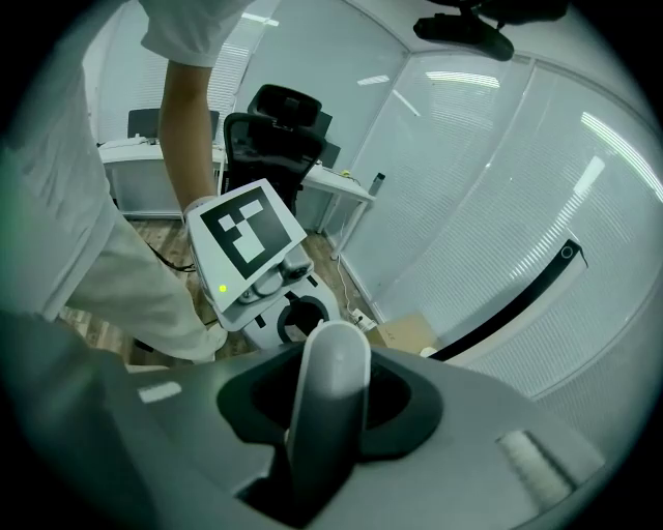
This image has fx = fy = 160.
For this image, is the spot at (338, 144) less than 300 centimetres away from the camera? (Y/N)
Y
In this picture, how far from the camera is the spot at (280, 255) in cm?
12.5 centimetres
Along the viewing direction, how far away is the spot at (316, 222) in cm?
197.4 centimetres
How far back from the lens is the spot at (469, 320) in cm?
71.8 centimetres
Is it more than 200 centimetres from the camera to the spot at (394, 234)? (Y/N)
N
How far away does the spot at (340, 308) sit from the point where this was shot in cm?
125.0 centimetres
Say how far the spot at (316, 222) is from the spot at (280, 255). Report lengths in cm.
193.7 centimetres
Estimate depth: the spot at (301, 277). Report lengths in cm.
15.8 centimetres
